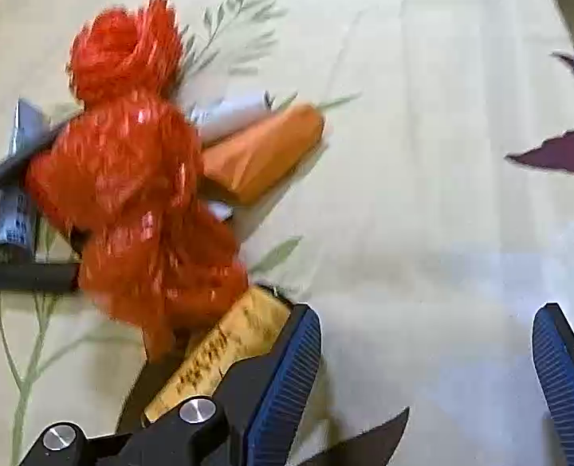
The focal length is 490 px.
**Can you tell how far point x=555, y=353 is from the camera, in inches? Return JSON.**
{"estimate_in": 3.7}

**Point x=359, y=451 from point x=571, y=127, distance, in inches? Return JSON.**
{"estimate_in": 5.9}

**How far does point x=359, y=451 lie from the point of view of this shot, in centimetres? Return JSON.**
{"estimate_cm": 12.3}

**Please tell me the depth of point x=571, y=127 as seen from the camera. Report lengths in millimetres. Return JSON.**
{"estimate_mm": 172}

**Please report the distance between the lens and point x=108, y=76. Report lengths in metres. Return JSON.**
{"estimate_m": 0.195}

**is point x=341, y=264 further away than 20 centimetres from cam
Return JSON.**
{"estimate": false}

